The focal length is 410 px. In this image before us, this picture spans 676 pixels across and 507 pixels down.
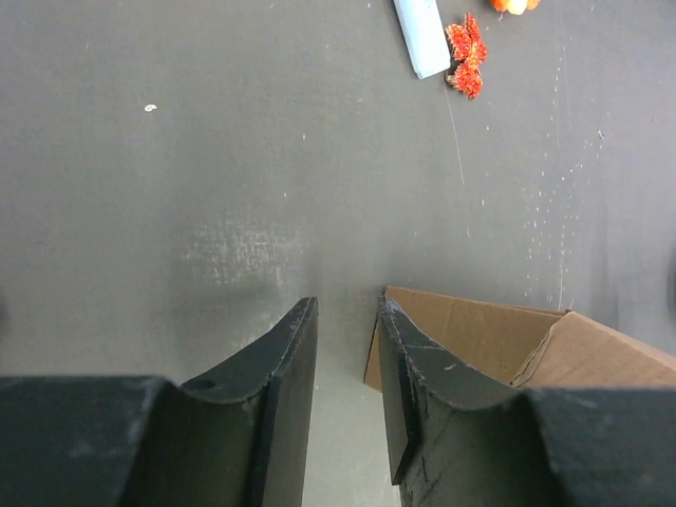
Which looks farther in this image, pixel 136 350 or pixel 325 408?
pixel 325 408

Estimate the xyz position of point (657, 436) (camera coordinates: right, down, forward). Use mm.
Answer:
(24, 14, 31)

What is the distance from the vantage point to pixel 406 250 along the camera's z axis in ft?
0.724

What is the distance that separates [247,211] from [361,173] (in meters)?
0.063

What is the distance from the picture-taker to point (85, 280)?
13.4cm

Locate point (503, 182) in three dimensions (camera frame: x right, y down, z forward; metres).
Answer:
(0.106, -0.048, 0.273)

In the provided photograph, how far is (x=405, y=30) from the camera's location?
21.1 cm

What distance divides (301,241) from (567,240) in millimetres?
245

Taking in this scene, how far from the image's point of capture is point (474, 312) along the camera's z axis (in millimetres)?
163

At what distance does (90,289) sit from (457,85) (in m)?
0.208

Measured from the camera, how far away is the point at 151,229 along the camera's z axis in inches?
5.74

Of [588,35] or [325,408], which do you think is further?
[588,35]

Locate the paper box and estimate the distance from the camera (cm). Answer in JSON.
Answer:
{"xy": [475, 333], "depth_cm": 15.9}

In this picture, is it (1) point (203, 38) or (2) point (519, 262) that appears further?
(2) point (519, 262)

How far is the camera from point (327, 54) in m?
0.189

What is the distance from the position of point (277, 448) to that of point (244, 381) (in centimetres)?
1.3

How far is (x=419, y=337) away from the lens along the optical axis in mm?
103

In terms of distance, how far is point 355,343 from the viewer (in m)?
0.201
